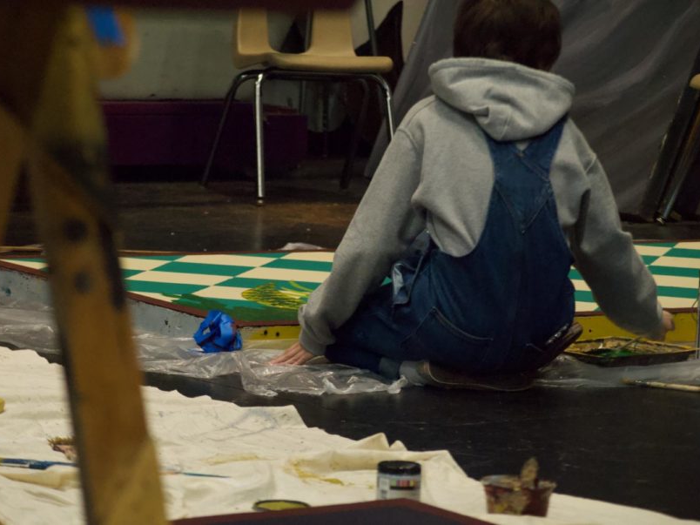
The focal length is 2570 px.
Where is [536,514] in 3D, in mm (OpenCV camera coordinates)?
(199, 269, 2730)

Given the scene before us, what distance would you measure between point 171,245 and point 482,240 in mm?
3089

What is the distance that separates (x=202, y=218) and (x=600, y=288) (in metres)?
3.91

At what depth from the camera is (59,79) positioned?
1.34 metres

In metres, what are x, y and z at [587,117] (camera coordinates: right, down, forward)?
(0.84, -0.51, 9.05)

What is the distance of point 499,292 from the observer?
390cm

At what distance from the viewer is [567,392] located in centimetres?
418

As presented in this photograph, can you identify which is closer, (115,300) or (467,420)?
(115,300)

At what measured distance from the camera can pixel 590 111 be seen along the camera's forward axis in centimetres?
905

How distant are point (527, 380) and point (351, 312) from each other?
1.01 ft

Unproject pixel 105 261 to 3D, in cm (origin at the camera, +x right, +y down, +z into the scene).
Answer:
(-13, 0, 139)

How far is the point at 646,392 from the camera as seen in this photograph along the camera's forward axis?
13.7 feet

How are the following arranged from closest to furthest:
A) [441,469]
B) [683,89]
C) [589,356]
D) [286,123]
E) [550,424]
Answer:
[441,469] < [550,424] < [589,356] < [683,89] < [286,123]

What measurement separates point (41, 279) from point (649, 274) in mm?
1663

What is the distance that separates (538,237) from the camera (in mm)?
3914

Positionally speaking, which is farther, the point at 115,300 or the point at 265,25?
the point at 265,25

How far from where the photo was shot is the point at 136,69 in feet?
33.4

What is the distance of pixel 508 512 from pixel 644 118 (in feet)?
20.2

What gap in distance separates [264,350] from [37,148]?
3.20m

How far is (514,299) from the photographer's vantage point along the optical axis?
12.9 ft

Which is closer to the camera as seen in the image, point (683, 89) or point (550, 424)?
point (550, 424)

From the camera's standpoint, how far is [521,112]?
3.93m

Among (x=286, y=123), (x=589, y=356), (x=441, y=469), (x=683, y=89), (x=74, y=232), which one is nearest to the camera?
(x=74, y=232)
